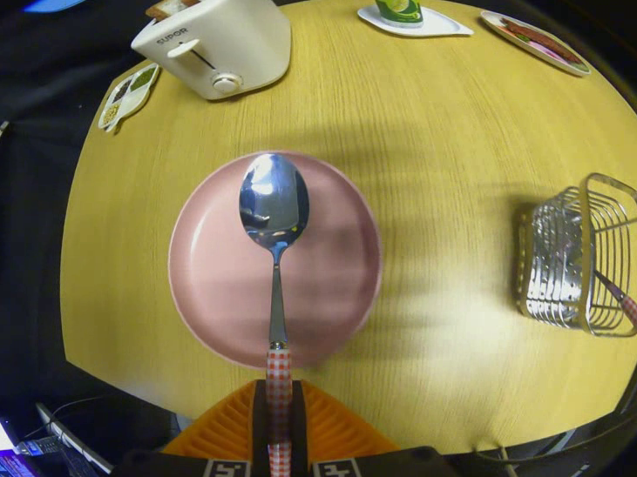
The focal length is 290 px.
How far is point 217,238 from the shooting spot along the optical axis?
0.882ft

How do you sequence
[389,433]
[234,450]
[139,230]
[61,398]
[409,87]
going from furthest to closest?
[61,398] > [139,230] > [409,87] > [389,433] > [234,450]

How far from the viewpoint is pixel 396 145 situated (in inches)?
9.62

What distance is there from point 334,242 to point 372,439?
178 mm

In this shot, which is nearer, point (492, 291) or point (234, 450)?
point (234, 450)

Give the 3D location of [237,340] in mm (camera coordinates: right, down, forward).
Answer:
(-74, 108, 240)

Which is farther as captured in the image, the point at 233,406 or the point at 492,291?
the point at 492,291

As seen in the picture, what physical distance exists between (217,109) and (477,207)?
32.5 centimetres

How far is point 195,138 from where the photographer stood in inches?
12.68

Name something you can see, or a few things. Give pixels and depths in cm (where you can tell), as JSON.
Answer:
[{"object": "pink plate", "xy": [214, 288], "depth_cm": 26.0}, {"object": "small printed card", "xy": [126, 96], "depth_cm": 39.8}, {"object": "printed plate", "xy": [537, 41]}, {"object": "spoon", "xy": [275, 254]}, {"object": "wire cutlery holder", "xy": [585, 254]}, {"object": "white coaster", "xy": [437, 26]}]

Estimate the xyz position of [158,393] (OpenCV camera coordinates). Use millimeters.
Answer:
(-201, 222, 270)

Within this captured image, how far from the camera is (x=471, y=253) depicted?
20.9cm

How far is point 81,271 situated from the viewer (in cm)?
35.9

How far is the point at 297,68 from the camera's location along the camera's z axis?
300 mm

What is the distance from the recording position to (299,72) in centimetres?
29.7

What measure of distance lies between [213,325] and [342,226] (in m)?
0.161

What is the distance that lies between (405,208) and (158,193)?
0.961 ft

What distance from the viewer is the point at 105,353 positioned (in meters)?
0.311
